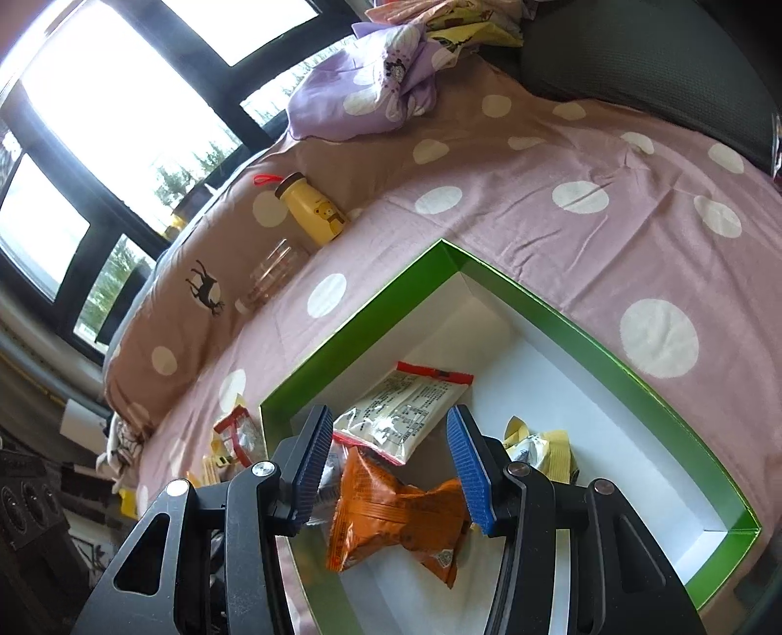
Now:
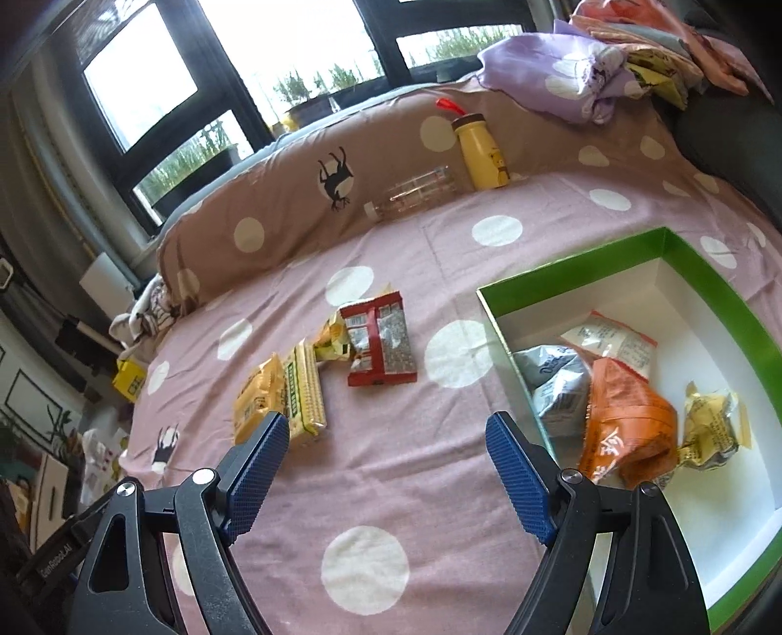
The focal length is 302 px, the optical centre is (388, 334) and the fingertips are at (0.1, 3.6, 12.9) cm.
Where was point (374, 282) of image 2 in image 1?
[246, 385]
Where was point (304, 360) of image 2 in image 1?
[206, 473]
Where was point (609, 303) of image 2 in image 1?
[421, 342]
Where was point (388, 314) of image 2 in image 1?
[242, 423]
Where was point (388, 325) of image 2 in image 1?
[244, 432]
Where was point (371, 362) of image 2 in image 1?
[242, 465]
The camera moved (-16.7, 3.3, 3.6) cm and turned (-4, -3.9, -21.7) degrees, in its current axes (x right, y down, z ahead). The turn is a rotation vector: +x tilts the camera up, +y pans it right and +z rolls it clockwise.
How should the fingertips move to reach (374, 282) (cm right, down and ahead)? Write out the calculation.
In image 1: (246, 385)
Lens distortion: too large to triangulate
Depth: about 37.7 cm
Right of the camera: about -1.9 cm
Down from the camera: about -6.5 cm
From the fingertips = (right, down, depth) - fingertips = (-1.9, -6.5, 37.7) - (0.1, 3.6, 12.9) = (-2.0, -10.1, 24.8) cm
Between the fingers? no
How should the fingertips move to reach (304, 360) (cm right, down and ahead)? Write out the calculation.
In image 1: (206, 473)
Lens distortion: too large to triangulate
Depth: about 28.1 cm
Right of the camera: about -8.1 cm
Down from the camera: about 2.5 cm
From the fingertips = (right, down, depth) - fingertips = (-8.1, 2.5, 28.1) - (0.1, 3.6, 12.9) = (-8.2, -1.1, 15.2) cm
Between the fingers? no
